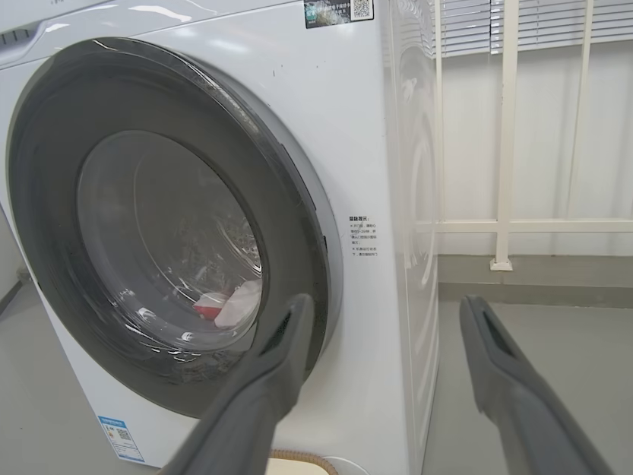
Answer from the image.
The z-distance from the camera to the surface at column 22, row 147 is 0.495 meters.
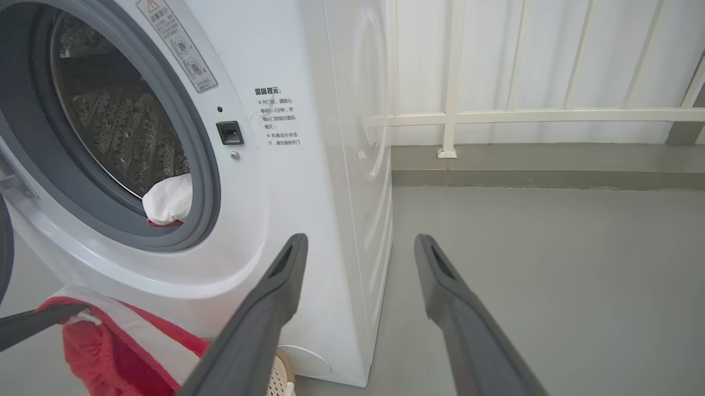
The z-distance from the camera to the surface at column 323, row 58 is 0.196 meters.
